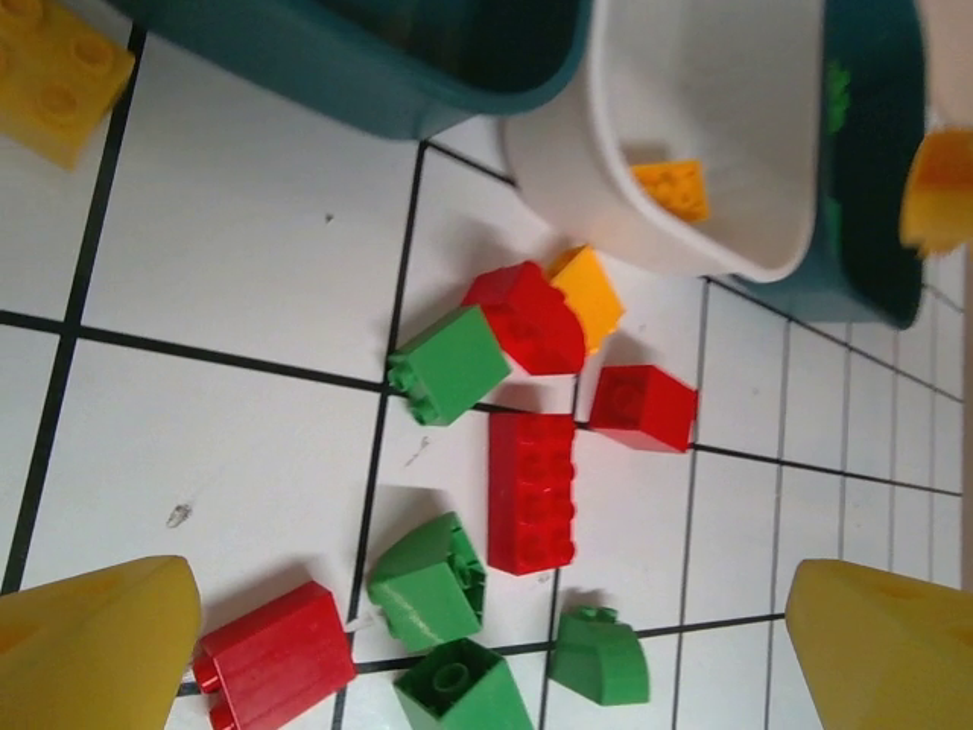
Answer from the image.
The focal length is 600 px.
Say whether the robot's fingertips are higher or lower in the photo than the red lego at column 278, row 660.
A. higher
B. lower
A. higher
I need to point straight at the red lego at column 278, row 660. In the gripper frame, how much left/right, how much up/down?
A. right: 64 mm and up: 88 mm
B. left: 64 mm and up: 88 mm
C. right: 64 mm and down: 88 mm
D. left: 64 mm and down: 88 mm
D. left: 64 mm and down: 88 mm
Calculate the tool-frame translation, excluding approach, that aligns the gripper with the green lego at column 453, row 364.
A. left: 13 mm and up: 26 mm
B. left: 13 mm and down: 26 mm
B. left: 13 mm and down: 26 mm
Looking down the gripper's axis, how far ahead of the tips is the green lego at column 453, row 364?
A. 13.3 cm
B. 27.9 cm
A. 13.3 cm
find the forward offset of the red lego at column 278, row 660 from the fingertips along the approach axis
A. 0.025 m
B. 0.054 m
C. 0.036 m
B. 0.054 m
